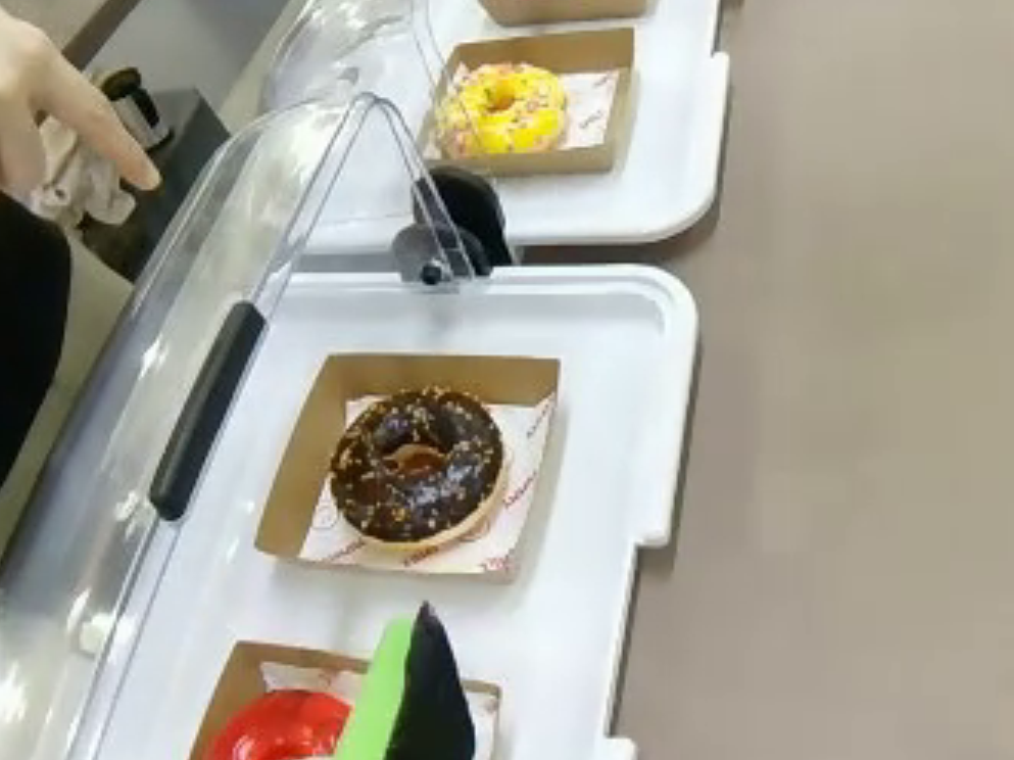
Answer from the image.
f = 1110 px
Question: If you pull the red-glazed donut seen at (x=277, y=730) toward the centre of the photo, on which side of it are you, left or right?
Answer: right

Question: If one sentence says the red-glazed donut seen at (x=277, y=730) is not left of centre and another says the red-glazed donut seen at (x=277, y=730) is not right of centre, which sentence is wrong, the first or the second?
Answer: the first

